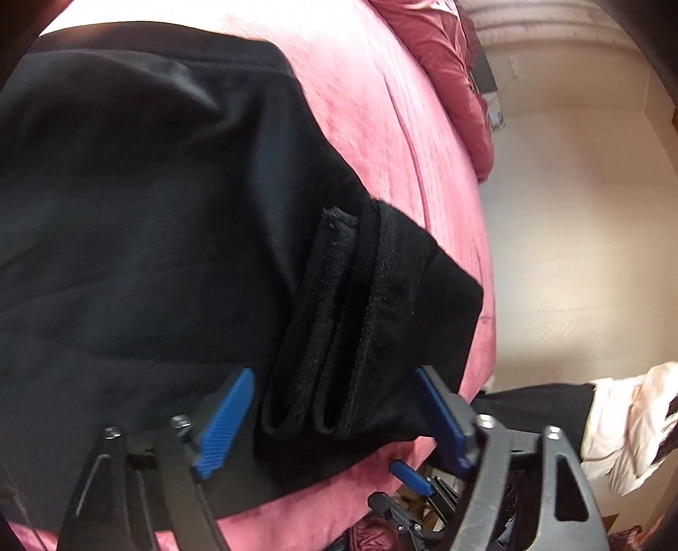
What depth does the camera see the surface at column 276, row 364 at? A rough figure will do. around 5 in
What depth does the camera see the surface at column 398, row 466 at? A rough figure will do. around 9 in
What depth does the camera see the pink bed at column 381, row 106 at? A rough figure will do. around 11 in
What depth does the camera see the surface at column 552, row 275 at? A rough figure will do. around 58 in
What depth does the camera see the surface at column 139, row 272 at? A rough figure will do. around 3 in
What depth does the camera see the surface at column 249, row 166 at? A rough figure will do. around 4 in
